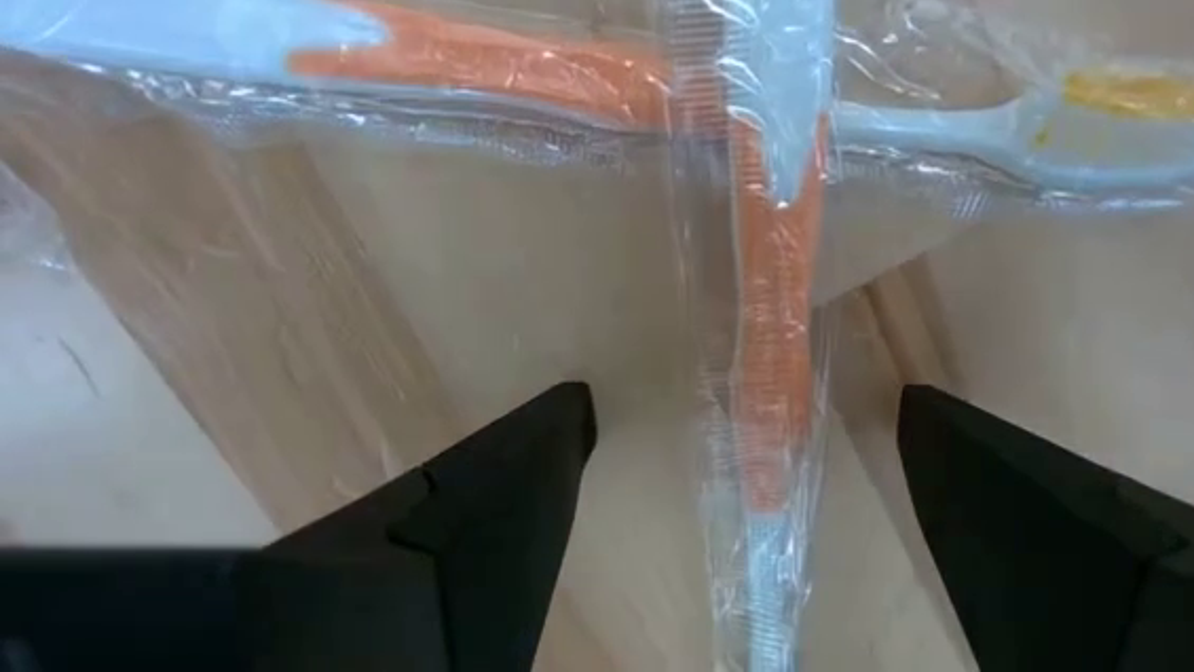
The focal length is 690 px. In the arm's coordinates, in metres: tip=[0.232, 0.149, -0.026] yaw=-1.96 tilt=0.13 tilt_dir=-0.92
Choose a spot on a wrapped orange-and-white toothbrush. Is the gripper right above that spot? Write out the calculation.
Wrapped orange-and-white toothbrush: at (766, 248)
Where the gripper would land: (744, 409)
Gap right in the picture: about -0.001 m
Gap up in the picture: about 0.029 m
Picture right, in the arm's axes = (cos(yaw), sin(yaw)) = (cos(-1.96), sin(-1.96)) = (-0.379, -0.925)
Picture up, in the arm's axes = (-sin(yaw), cos(yaw)) = (0.925, -0.379)
Move = gap right * picture right + gap up * picture up = -0.001 * (-0.379, -0.925) + 0.029 * (0.925, -0.379) = (0.027, -0.010) m
Goal = tip + move = (0.232, 0.149) + (0.027, -0.010) = (0.259, 0.139) m
Distance to move = sqrt(0.027^2 + (-0.010)^2) = 0.029 m
Lined up (within 0.02 m)? 0.029 >= 0.02, so no
